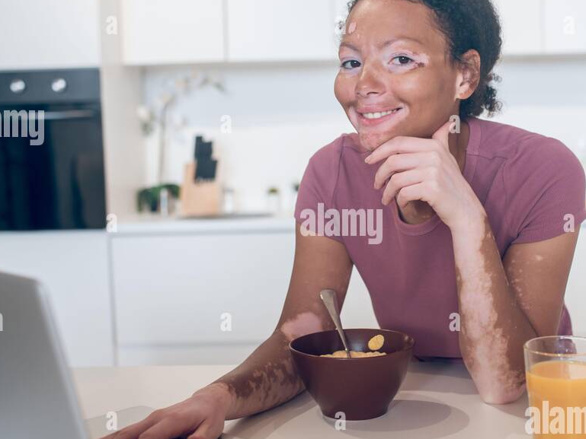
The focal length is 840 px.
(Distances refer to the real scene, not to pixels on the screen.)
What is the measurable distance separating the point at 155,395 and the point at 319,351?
242 mm

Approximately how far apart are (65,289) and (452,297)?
177 cm

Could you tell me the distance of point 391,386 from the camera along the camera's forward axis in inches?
38.8

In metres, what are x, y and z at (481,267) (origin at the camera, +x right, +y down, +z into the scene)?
(0.25, 0.06, 1.11)

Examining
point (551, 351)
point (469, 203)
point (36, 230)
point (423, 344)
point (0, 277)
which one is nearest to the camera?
point (0, 277)

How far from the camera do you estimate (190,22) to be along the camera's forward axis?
2.97 m

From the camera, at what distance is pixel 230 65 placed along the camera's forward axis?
329 cm

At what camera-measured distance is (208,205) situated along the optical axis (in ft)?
10.1

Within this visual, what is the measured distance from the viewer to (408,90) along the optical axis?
1317 millimetres

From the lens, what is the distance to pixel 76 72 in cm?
279

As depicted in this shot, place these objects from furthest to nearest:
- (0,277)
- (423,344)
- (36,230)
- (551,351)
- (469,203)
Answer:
(36,230) > (423,344) > (469,203) > (551,351) > (0,277)

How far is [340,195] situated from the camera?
4.74ft

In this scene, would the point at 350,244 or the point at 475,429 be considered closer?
the point at 475,429

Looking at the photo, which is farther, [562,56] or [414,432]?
[562,56]

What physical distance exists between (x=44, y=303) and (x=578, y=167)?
3.19 ft

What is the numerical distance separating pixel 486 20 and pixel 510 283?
1.54ft

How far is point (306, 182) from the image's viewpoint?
4.82ft

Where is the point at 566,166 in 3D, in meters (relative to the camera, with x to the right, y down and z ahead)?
(0.43, -0.08, 1.31)

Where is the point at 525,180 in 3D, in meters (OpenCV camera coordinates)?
(0.37, -0.06, 1.31)

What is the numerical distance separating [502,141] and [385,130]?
204 mm

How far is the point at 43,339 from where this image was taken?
588 mm

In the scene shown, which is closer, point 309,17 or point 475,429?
point 475,429

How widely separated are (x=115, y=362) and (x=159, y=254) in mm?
403
